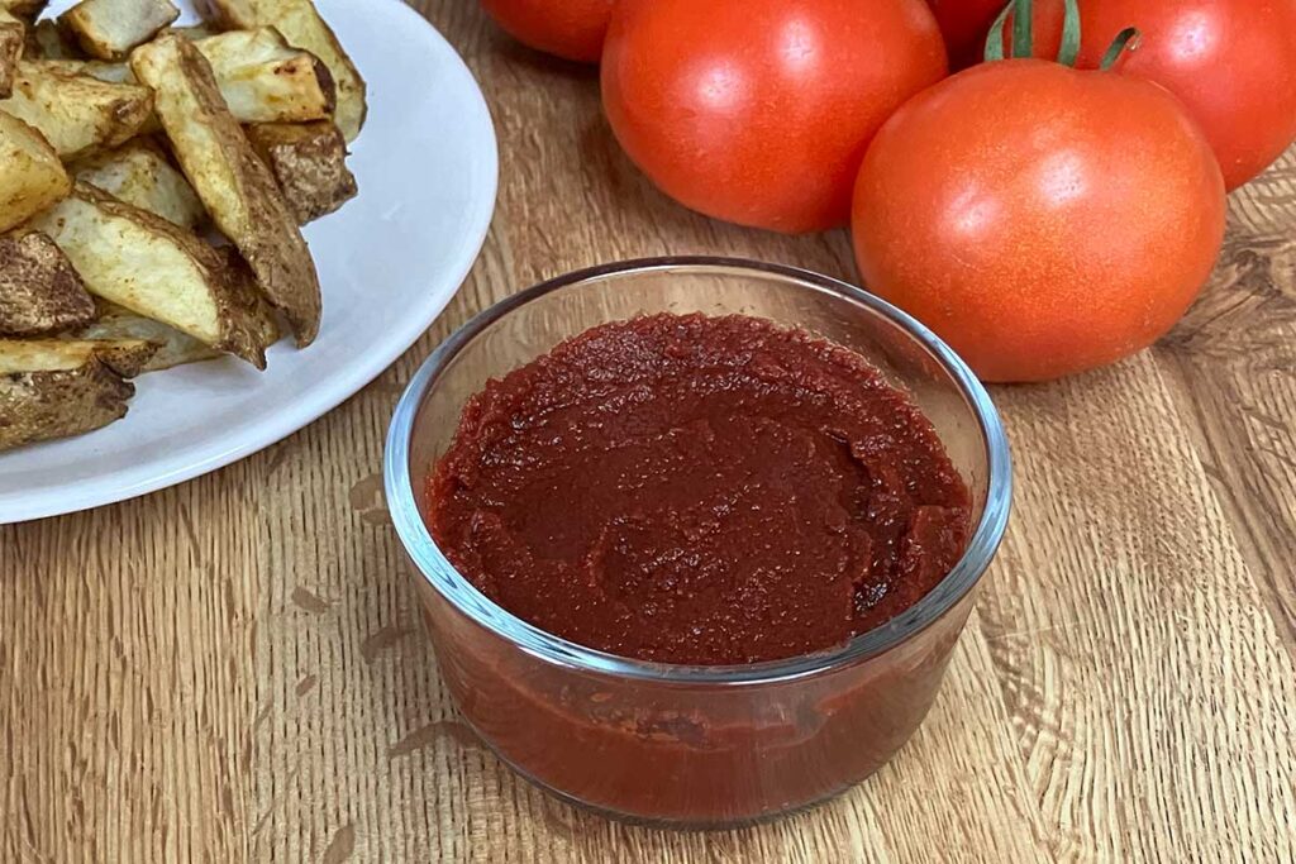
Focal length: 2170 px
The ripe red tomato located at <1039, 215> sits 45.6 cm from the camera.
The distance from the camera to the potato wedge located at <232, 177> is 45.2 cm.
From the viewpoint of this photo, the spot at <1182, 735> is 42.2 cm away.
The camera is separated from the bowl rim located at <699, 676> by 36.2 cm.
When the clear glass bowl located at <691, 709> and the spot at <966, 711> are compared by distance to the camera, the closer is the clear glass bowl located at <691, 709>.
